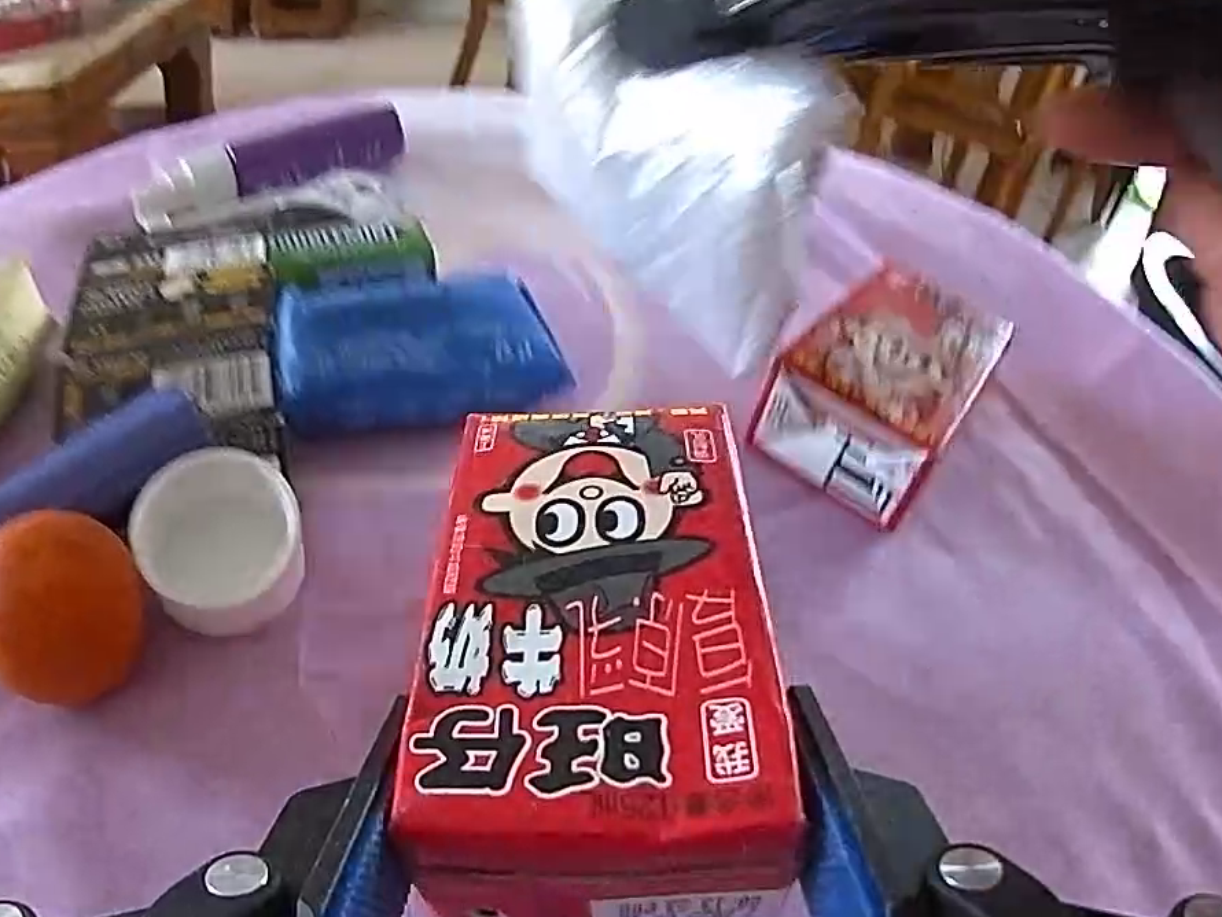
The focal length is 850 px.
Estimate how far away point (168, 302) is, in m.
0.207
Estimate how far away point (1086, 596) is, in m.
0.202
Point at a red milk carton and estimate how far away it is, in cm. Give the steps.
Location: (599, 630)
Opposite edges: (413, 678), (779, 660)
Size in pixels = √((779 − 413)² + (678 − 660)²) = 366 px
Actual size ≈ 4.8 cm
Distance from the camera = focal length × actual size ÷ size in pixels = 850 × 4.8 ÷ 366 = 11.1 cm
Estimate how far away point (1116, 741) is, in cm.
16.8
